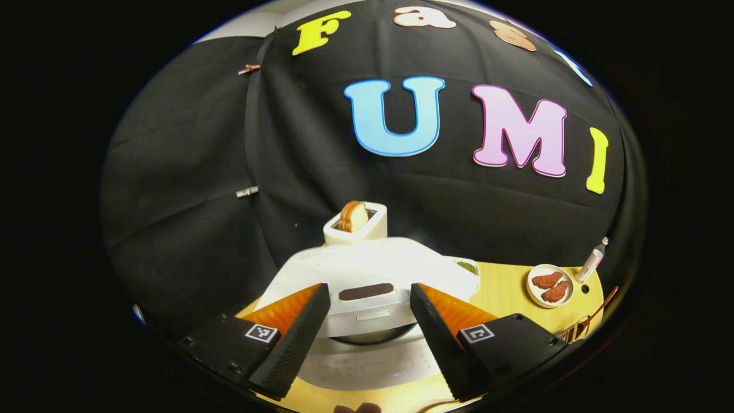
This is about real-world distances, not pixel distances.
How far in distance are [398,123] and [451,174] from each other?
0.25m

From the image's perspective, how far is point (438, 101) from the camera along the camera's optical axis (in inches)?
17.12

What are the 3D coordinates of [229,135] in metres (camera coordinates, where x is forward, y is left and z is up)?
(0.582, 0.615, 0.375)

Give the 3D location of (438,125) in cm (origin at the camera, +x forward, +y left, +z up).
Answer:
(47.2, -21.5, 28.7)

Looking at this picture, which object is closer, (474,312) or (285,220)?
(474,312)

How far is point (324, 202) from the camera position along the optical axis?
2.480 feet

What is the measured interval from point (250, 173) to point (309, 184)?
324mm

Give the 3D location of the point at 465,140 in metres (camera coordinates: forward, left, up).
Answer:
(0.458, -0.295, 0.234)

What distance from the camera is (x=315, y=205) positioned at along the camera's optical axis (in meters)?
0.78

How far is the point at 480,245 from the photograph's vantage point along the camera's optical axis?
1.855 feet

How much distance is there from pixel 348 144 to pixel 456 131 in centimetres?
36.8

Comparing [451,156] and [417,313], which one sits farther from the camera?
[451,156]

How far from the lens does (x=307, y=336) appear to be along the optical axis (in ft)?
0.27

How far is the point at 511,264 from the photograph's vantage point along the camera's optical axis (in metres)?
0.53

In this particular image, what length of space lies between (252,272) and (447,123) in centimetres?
113.3

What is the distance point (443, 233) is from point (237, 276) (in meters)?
0.97

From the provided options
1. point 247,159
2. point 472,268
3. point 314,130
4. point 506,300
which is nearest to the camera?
point 506,300

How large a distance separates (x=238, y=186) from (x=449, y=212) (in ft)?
2.91

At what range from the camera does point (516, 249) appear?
0.50m

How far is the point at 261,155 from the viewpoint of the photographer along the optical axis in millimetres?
715

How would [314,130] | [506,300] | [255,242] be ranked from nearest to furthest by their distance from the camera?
1. [506,300]
2. [314,130]
3. [255,242]

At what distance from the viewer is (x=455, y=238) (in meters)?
0.60

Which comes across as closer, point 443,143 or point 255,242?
point 443,143
